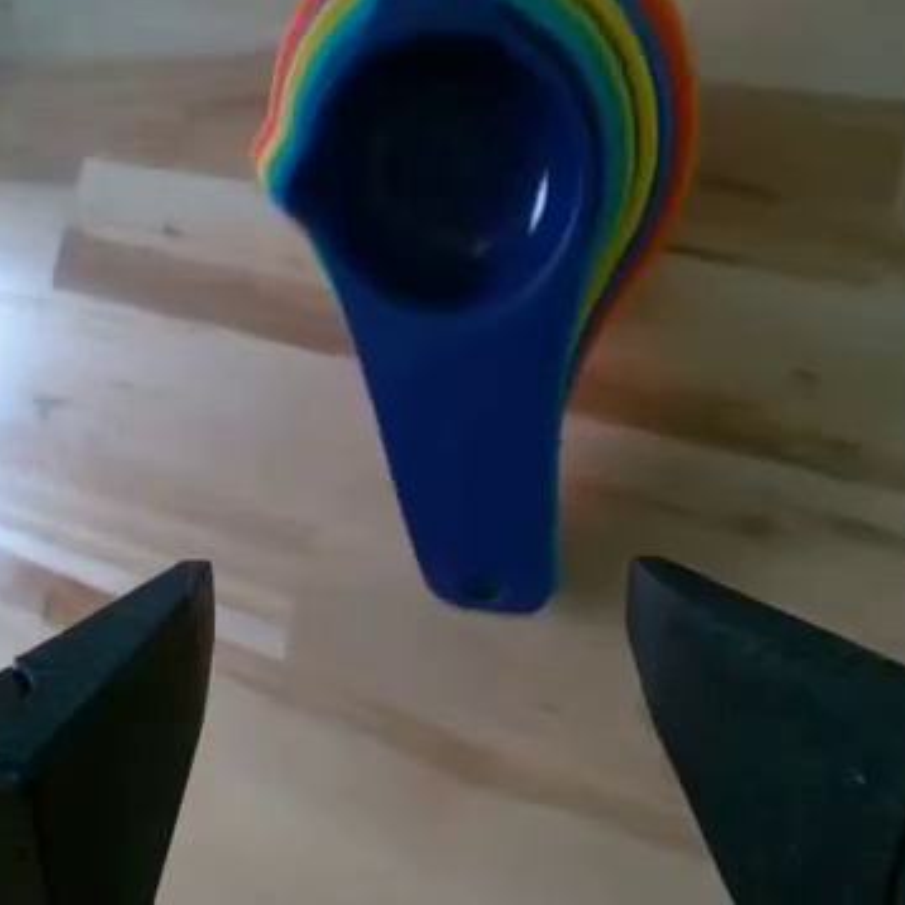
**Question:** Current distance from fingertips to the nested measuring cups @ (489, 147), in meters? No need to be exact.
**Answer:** 0.08

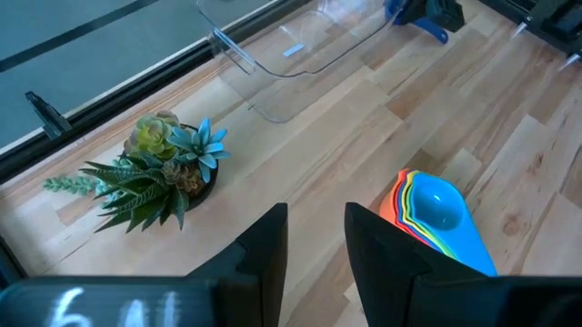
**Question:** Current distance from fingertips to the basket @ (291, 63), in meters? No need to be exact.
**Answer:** 0.40

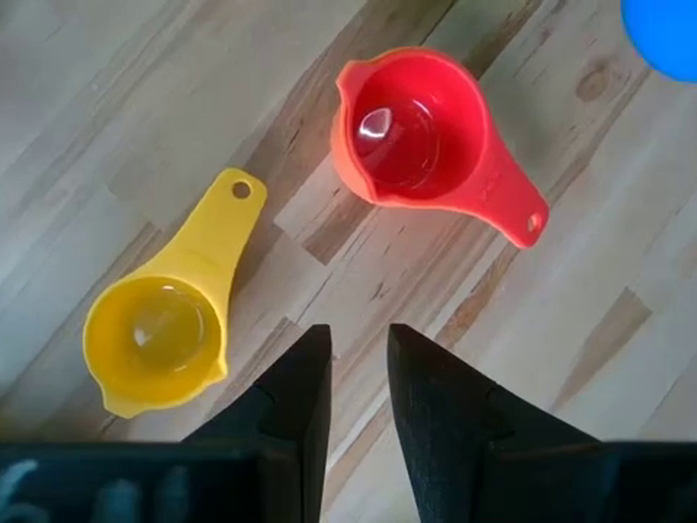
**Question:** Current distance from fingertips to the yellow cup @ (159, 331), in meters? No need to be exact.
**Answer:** 0.20

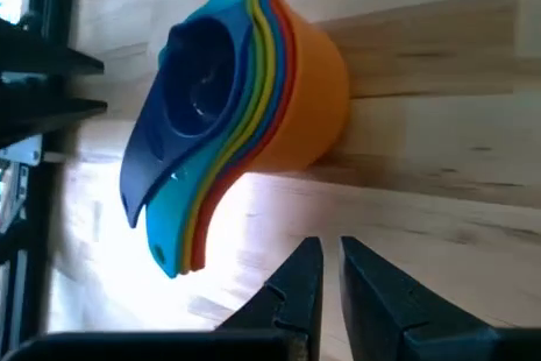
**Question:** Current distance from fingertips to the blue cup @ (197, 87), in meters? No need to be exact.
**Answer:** 0.11

